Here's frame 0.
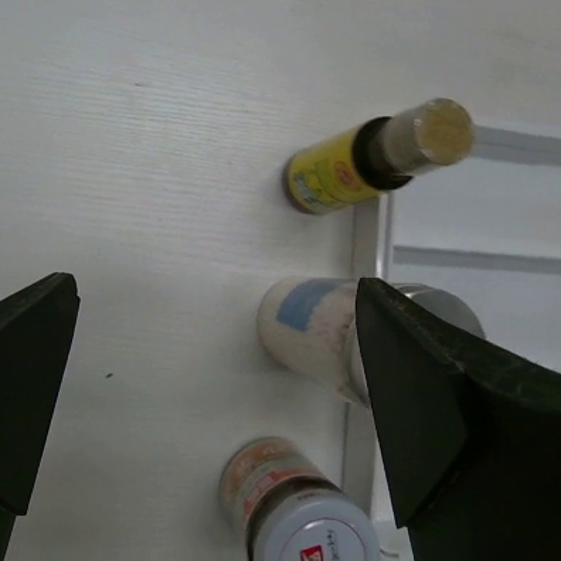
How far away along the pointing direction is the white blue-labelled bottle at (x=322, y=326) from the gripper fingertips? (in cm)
Something like 4.4 centimetres.
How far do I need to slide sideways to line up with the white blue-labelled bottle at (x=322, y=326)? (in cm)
About 4.6 centimetres to the right, I think.
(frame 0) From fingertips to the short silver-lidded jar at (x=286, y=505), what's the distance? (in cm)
16.6 centimetres away.
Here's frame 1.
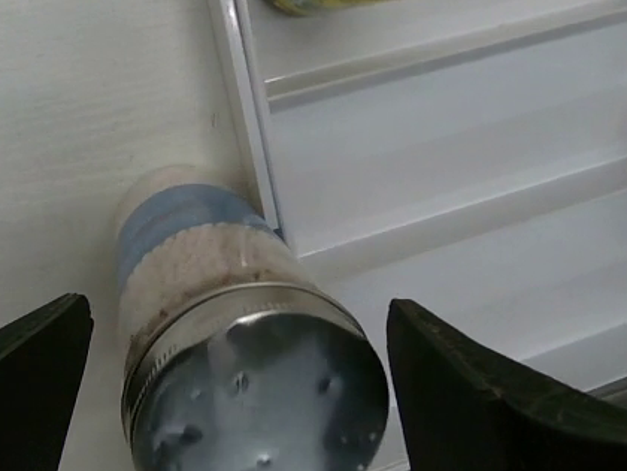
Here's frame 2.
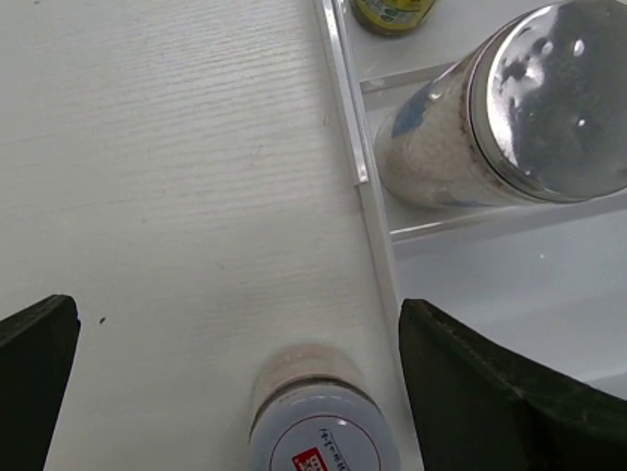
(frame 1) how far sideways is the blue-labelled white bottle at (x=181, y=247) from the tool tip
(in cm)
It comes to 1.5 centimetres to the left.
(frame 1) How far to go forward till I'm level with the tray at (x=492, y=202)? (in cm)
11.8 centimetres from the fingertips.
